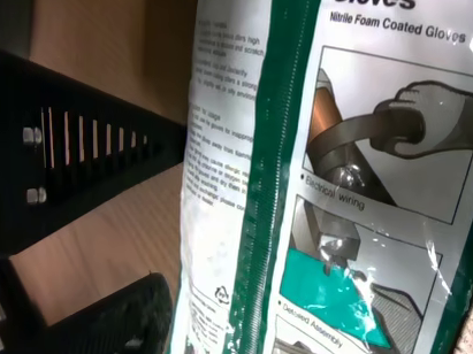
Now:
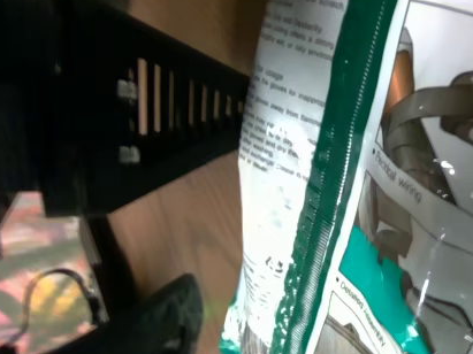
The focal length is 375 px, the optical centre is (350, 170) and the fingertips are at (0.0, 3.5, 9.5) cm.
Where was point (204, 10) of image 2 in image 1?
[114, 51]
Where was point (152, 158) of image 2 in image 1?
[61, 196]
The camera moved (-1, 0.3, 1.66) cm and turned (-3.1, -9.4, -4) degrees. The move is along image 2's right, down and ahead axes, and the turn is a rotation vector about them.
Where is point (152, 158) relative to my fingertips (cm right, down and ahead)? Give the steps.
Match in image 1: (61, 196)
Lens distortion: small
With the camera's turn undone = (61, 196) rotated by (3.1, 9.4, 4) degrees = (149, 158)
Parallax in x = 149 - 152 = -3 px, too small to triangulate
Depth ≈ 12.9 cm
Right of the camera = (x - centre x) · depth / focal length = (152 - 350) · 12.9 / 375 = -6.8 cm
Down from the camera = (y - centre y) · depth / focal length = (158 - 170) · 12.9 / 375 = -0.4 cm
From the fingertips = (right, down, depth) - fingertips = (-6.8, -0.4, 12.9) - (0.0, 3.5, 9.5) = (-6.8, -3.9, 3.4) cm
Is that point where the fingertips would close? no
